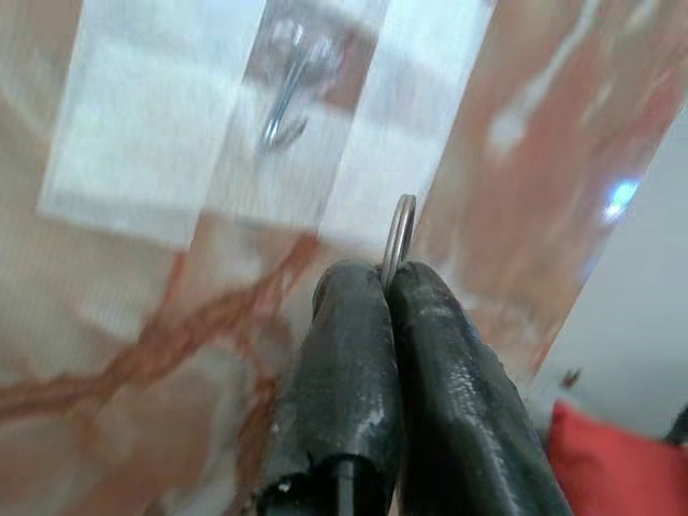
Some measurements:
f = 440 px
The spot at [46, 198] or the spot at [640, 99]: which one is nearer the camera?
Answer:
the spot at [46, 198]
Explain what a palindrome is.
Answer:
A palindrome is a word or phrase that reads the same forwards and backwards, such as "level".
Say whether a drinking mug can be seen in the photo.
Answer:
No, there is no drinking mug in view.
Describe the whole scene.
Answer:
Two black gripper fingers hold a thin, curved piece of metal in front of a glossy, marbled surface in brown, cream and reddish tones. Whitish translucent patches lie on the surface, with a shiny metal hook among them. A pale area and part of a red object are visible at the right.
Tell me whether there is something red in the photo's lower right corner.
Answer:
Yes, a bright red object is partly visible in the lower right corner.
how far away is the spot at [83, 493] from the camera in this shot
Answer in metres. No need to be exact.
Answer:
0.12 m
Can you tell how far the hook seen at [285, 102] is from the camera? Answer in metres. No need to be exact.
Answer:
0.11 m
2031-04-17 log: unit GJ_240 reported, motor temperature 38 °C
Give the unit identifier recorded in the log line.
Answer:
GJ_240
